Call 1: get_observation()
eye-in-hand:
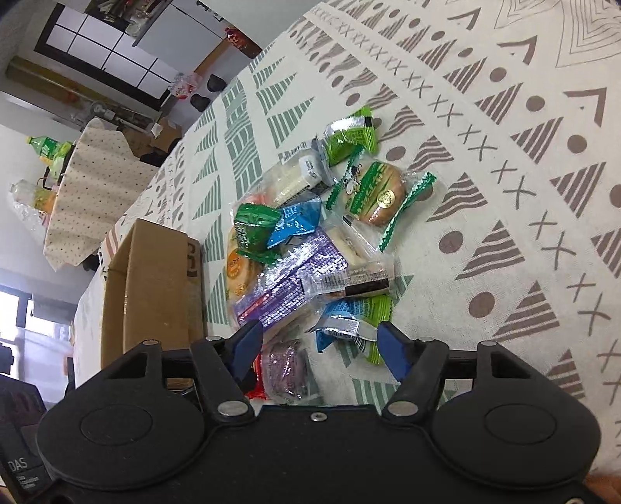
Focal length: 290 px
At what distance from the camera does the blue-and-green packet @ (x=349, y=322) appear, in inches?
About 7.0 inches.
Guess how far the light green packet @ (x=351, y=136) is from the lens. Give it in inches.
The light green packet @ (x=351, y=136) sits about 9.1 inches away.
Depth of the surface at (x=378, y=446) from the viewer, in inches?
Somewhere near 1.8 inches.
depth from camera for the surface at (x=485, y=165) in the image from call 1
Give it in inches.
It's about 6.8 inches away.
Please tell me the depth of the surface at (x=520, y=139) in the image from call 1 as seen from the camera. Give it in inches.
The depth is 6.1 inches.
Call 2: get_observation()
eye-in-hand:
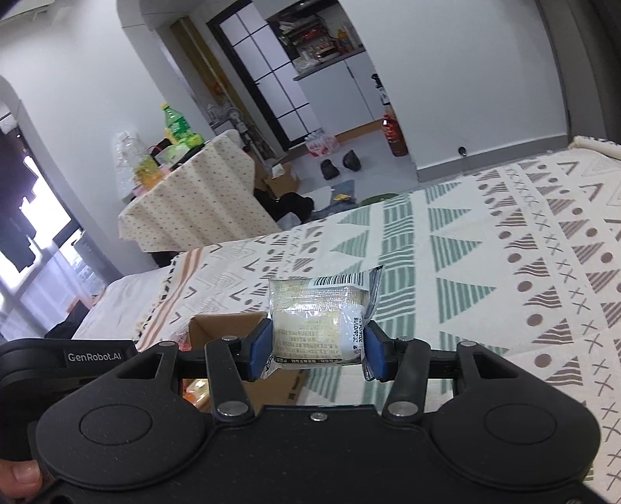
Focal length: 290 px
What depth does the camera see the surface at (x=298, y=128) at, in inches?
124.3 inches.
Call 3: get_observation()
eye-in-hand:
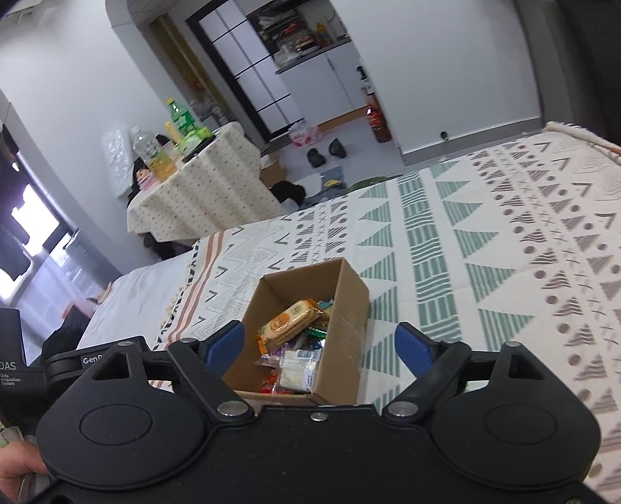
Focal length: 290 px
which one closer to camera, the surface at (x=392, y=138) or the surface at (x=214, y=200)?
Looks like the surface at (x=214, y=200).
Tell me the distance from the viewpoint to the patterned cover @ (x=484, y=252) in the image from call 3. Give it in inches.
15.5 inches from the camera.
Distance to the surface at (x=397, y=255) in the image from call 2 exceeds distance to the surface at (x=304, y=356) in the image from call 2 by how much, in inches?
About 11.5 inches.
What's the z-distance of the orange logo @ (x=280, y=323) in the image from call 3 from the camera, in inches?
The depth is 15.2 inches.
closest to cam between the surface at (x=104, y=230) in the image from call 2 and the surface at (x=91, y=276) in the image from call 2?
The surface at (x=104, y=230) in the image from call 2 is nearer.
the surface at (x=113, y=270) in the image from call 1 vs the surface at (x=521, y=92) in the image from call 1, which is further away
I think the surface at (x=113, y=270) in the image from call 1.
